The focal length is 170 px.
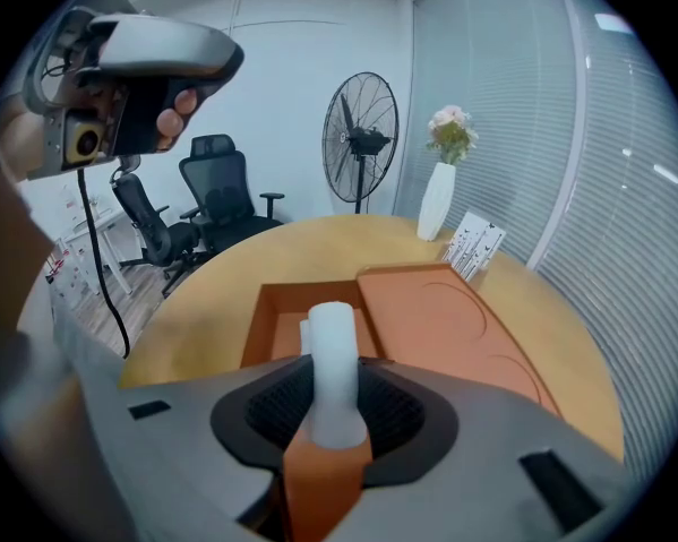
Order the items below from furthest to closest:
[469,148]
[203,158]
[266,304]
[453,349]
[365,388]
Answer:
[203,158]
[469,148]
[266,304]
[453,349]
[365,388]

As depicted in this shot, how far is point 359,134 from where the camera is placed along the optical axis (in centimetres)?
90.1

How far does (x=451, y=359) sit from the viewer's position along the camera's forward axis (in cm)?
12.4

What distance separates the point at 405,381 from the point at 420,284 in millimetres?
150

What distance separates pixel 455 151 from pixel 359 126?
32.62 inches

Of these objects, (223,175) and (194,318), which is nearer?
(194,318)

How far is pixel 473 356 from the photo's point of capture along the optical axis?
0.403 ft

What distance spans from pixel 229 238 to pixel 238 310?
1.174m

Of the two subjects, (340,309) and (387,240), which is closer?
(340,309)

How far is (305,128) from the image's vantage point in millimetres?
1158

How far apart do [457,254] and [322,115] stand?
1.509 m

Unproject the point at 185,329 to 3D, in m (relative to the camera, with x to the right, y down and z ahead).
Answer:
(-0.223, 0.086, 0.188)

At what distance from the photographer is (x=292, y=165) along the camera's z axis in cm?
133.9

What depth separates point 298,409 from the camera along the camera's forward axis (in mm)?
82

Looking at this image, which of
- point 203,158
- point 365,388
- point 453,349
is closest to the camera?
point 365,388

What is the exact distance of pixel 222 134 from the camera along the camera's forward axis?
1044 millimetres

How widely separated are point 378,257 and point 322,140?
4.554 ft

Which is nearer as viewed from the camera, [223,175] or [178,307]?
[178,307]

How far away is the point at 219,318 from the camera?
0.704 feet

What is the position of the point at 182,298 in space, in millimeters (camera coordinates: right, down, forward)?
(-276, 48, 234)

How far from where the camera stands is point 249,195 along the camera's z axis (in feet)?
4.585

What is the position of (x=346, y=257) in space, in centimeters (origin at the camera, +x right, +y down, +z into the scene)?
(1.8, -3.0, 37.5)

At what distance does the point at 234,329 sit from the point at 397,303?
0.697 feet
